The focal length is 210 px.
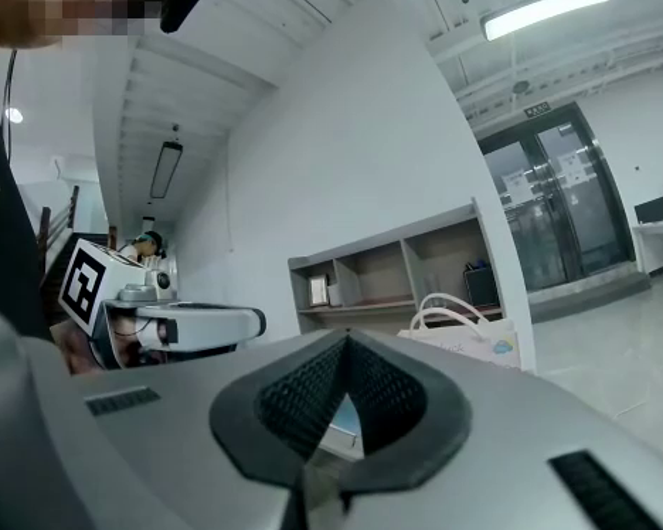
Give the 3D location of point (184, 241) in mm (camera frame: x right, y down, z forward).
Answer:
(-2453, -312, 3257)

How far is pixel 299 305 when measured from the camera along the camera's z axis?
1.098 m

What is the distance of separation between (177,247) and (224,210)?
8.625 ft

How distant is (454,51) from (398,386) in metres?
2.168

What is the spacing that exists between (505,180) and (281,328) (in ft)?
11.339

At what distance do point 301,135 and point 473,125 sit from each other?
2660mm

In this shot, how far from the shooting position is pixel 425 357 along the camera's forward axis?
8.1 centimetres

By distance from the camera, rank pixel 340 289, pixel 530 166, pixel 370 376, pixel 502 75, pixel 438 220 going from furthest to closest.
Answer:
pixel 530 166 > pixel 502 75 > pixel 340 289 > pixel 438 220 > pixel 370 376

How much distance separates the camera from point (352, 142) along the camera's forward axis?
36.21 inches

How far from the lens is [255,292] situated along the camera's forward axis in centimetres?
161.8

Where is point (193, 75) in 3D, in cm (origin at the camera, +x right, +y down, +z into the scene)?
(-117.4, -143.8, 116.6)

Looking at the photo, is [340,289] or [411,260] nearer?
[411,260]

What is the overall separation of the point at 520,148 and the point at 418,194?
3148 millimetres

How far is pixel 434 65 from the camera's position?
0.595 m

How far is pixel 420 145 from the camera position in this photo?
2.316ft

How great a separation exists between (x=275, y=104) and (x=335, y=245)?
126.2cm

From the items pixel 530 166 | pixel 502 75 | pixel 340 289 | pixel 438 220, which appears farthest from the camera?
pixel 530 166

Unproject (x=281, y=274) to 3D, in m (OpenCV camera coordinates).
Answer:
(-0.321, 0.062, 1.372)

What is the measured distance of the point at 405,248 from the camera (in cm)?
67.8

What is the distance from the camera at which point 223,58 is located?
38.69 inches

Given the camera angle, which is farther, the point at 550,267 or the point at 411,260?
the point at 550,267

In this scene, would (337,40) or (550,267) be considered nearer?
(337,40)

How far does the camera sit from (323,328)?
1.156m
